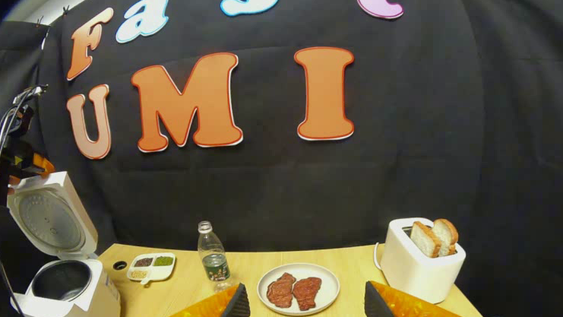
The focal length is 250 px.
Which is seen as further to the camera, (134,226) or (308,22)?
(134,226)

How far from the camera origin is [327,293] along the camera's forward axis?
0.46 metres

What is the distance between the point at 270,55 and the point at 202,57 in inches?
7.65

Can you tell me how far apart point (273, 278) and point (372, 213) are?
366 millimetres

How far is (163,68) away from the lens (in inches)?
24.62

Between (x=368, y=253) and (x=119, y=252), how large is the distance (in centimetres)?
86.1

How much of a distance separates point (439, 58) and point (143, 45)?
0.92 m

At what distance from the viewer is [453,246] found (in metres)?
0.34

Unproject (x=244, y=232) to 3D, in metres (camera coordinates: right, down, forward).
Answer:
(-0.120, 0.260, 0.729)

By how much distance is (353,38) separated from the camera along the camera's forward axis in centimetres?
59.0

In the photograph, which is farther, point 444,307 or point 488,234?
point 488,234

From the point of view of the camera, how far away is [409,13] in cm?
56.4

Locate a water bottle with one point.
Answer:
(213,261)

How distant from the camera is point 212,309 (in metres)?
0.10

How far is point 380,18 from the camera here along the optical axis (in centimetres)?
57.1

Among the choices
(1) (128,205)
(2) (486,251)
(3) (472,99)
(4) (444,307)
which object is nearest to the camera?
(4) (444,307)

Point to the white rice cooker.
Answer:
(68, 303)

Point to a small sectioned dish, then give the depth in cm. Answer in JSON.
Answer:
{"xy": [151, 266], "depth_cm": 59.6}

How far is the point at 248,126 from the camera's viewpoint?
2.150ft

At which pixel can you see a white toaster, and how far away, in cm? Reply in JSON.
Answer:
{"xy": [421, 259], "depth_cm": 34.4}

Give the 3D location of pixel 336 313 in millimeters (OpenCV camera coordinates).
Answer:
(107, 360, 398)
